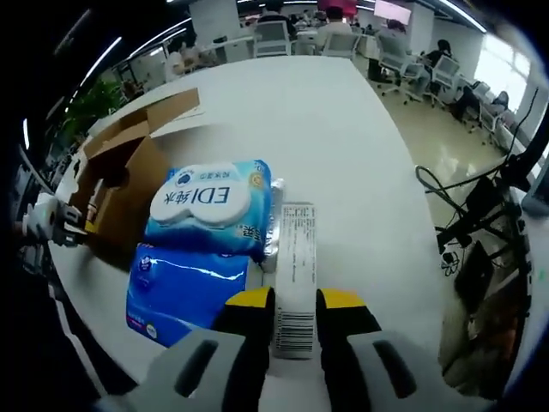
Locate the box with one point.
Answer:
(119, 180)

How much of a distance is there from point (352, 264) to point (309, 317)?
0.105 meters

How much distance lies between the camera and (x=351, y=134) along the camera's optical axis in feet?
0.941

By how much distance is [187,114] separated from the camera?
0.392 m

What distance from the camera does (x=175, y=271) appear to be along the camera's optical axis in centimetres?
12.8

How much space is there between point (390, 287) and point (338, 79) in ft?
1.843

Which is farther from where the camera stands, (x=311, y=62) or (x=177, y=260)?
(x=311, y=62)

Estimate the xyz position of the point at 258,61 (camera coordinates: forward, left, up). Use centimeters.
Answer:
(62.4, 13.1, 69.3)

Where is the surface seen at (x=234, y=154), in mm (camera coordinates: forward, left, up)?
(279, 86, 92)

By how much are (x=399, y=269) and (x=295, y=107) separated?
1.159 ft

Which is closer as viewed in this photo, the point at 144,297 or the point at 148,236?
the point at 144,297

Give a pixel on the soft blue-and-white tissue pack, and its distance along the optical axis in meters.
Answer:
(206, 222), 0.142 meters

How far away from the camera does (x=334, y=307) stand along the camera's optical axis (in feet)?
0.262

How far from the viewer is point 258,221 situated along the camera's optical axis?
0.158 m

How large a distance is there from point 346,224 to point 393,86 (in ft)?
9.469

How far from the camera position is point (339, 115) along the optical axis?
319 mm

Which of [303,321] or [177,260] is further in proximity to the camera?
[177,260]

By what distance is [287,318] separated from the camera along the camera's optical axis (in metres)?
0.096

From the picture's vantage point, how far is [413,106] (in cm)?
180.3
